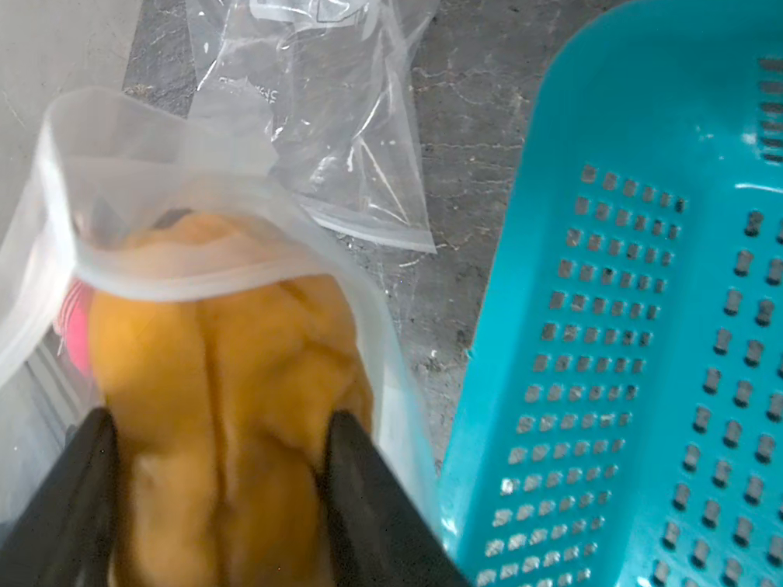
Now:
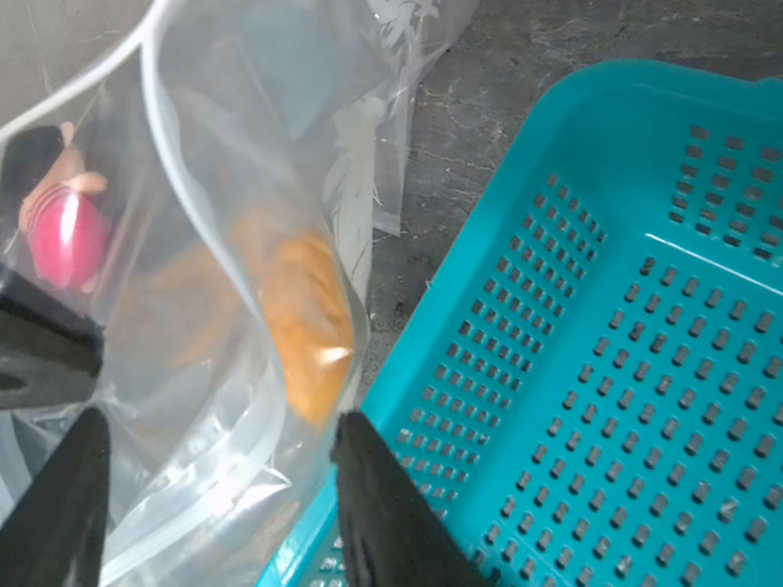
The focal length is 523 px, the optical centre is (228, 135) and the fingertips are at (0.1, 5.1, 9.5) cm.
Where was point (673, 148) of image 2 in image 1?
[746, 86]
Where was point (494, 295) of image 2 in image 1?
[566, 308]
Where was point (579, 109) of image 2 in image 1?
[607, 66]
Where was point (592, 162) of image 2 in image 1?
[643, 125]
